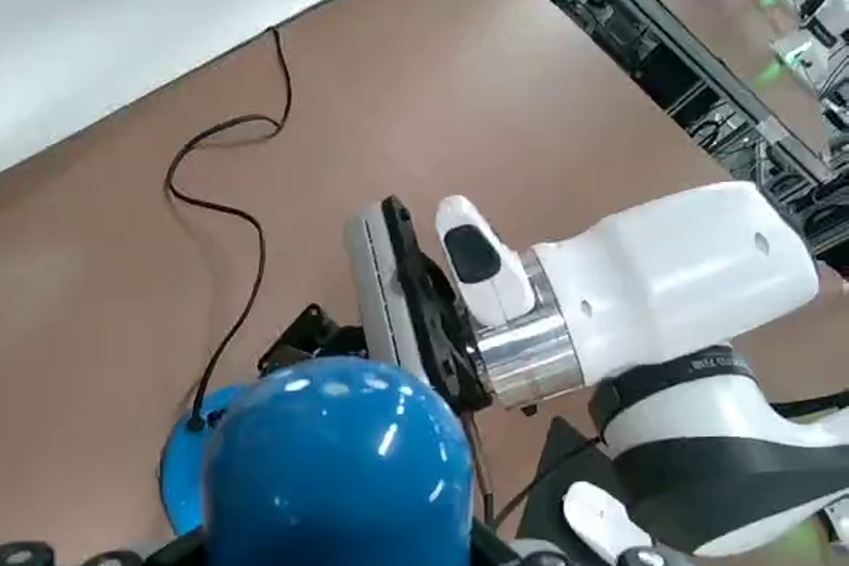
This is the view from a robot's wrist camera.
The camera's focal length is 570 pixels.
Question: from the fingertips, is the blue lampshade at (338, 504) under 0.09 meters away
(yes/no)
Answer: yes

